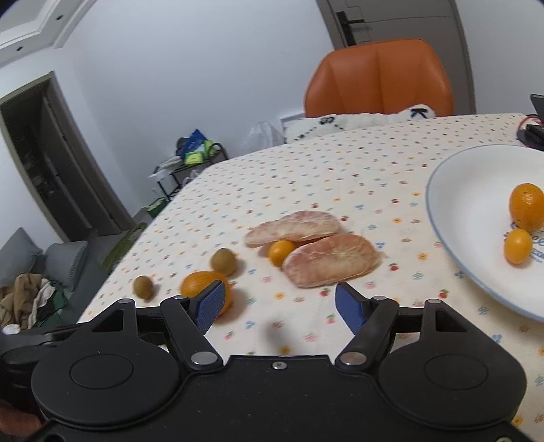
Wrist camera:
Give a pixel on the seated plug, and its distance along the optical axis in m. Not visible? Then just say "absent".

absent

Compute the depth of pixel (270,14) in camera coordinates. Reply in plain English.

1.19 m or so.

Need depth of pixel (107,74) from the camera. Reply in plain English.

Maybe 1.60 m.

